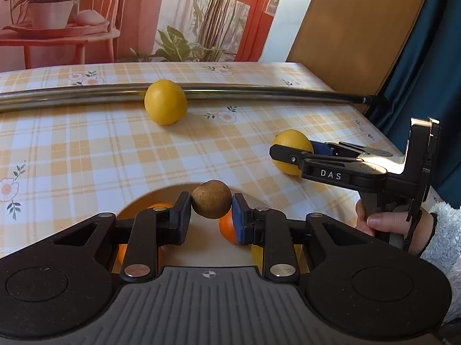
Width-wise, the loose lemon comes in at 5.5 cm.
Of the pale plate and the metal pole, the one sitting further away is the metal pole.
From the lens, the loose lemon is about 30.5 cm away.
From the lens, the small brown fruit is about 13.9 cm away.
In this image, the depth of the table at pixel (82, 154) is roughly 26.1 cm.
